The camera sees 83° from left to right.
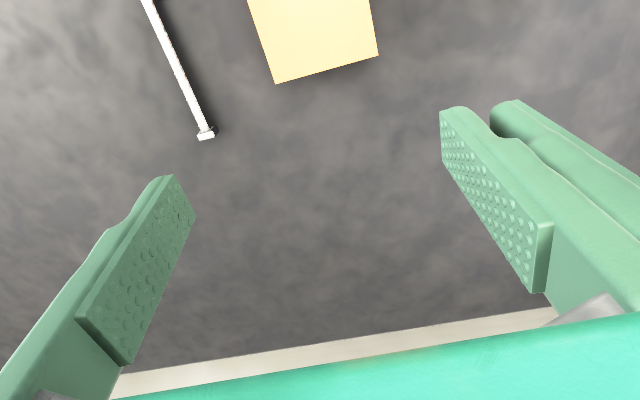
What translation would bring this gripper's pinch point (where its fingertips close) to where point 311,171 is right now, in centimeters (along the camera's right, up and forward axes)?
(-0.7, 2.5, 33.7)

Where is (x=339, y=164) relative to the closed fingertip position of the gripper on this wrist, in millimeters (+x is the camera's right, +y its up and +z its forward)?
(30, 33, 330)

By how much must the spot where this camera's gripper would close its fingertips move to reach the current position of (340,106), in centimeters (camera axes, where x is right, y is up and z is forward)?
(2.9, 9.9, 28.8)

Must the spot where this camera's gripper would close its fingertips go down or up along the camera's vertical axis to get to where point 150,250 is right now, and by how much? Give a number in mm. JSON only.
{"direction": "down", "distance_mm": 29}

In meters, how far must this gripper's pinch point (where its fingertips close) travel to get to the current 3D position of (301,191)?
0.354

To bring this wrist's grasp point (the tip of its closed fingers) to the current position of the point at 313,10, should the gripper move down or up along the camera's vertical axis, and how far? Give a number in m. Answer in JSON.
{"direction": "up", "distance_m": 0.160}

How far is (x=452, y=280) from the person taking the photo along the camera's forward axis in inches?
23.02

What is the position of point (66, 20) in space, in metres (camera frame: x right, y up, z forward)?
(-0.271, 0.192, 0.389)

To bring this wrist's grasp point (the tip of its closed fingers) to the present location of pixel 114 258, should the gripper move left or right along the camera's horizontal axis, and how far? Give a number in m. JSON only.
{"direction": "left", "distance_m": 0.054}

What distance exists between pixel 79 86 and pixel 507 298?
2.253ft

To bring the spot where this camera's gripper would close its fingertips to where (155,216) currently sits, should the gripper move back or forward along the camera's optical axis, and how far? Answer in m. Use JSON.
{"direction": "back", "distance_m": 0.020}

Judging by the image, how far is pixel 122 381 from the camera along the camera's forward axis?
1154 millimetres

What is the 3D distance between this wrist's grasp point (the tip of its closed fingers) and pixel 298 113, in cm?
30.9

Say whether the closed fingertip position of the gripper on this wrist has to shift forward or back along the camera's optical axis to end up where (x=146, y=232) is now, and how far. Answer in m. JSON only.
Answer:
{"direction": "back", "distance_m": 0.027}

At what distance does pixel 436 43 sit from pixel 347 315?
44.8cm

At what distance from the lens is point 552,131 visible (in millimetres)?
105

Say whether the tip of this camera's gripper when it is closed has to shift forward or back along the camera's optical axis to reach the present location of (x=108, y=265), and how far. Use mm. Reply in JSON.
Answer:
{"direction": "back", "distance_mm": 43}

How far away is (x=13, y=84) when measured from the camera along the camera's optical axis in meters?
0.427

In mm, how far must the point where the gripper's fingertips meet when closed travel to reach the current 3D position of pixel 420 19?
315

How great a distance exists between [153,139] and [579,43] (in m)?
0.504
